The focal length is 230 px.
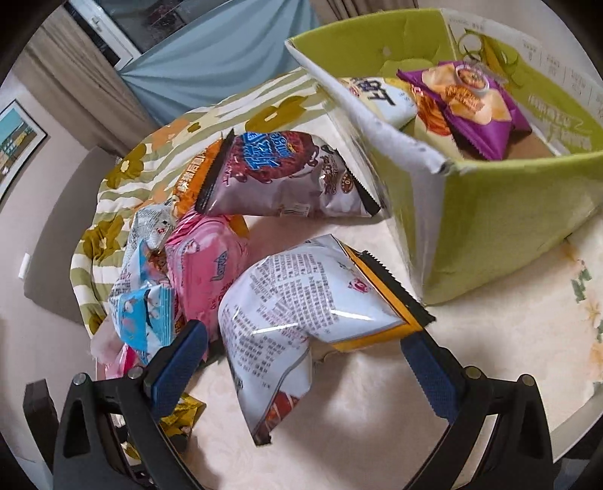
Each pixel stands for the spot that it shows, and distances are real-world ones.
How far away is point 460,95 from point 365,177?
5.22 inches

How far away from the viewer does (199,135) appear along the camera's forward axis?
32.46 inches

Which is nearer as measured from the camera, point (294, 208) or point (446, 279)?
point (446, 279)

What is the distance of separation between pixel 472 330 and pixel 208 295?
0.177m

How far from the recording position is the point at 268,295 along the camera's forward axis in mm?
103

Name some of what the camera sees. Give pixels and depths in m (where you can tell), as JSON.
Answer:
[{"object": "cream floral cloth", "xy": [490, 358]}, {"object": "green striped flowered blanket", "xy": [158, 151], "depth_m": 0.938}, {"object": "purple-grey bag", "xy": [279, 177], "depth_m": 0.152}, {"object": "purple bag", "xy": [475, 109]}, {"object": "green box", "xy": [490, 211], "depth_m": 0.048}]

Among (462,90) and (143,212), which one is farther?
(143,212)

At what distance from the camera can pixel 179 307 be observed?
0.150 meters

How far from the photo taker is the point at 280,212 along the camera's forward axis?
0.176 metres

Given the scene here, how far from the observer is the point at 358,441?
0.116 metres

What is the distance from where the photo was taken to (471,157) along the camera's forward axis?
0.162 meters

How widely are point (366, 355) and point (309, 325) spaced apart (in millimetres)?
76

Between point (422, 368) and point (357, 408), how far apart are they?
7.6cm

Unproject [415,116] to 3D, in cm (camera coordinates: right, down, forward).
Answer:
(8.7, -10.8, 13.7)

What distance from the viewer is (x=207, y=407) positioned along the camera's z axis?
16.8 cm

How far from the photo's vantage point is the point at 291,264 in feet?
0.355

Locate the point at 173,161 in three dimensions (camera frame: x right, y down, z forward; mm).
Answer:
(-570, -426, 849)

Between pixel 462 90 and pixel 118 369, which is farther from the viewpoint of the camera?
pixel 118 369
